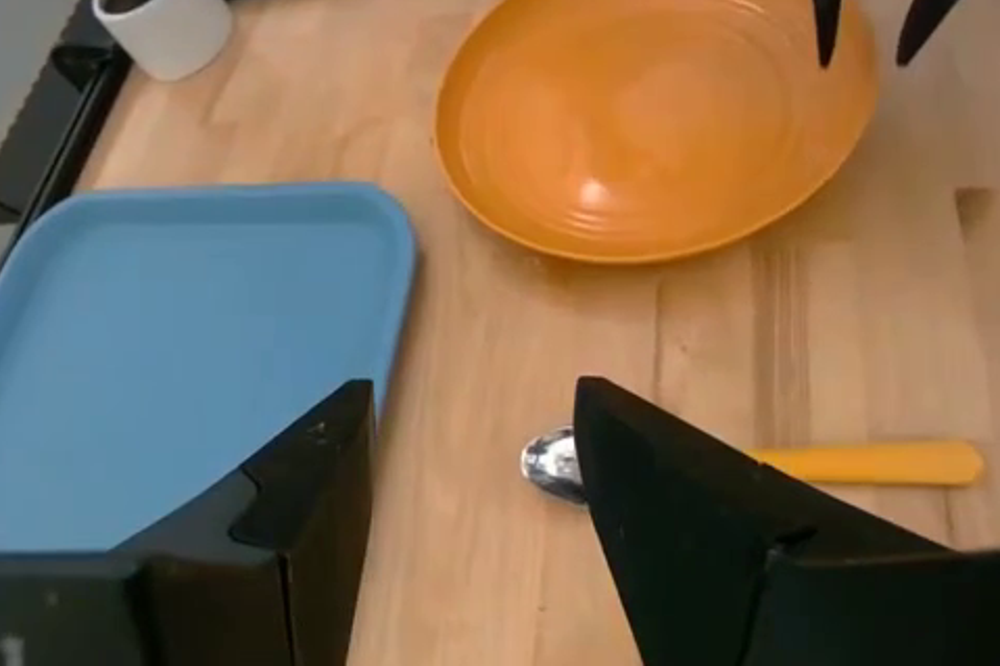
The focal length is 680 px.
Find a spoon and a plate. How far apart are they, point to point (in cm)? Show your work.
Spoon: pixel (905, 464), depth ≈ 29.1 cm
Plate: pixel (646, 115), depth ≈ 42.4 cm
Difference across the image ≈ 19.8 cm
Depth difference = 42.4 - 29.1 = 13.3 cm
Distance = sqrt(difference across the image^2 + depth difference^2) = sqrt(19.8^2 + 13.3^2) = 23.9 cm
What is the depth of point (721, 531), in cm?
6.4
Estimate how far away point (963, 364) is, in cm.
30.5
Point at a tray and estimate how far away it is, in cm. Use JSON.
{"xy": [191, 307], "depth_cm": 48.3}
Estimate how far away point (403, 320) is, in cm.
41.8
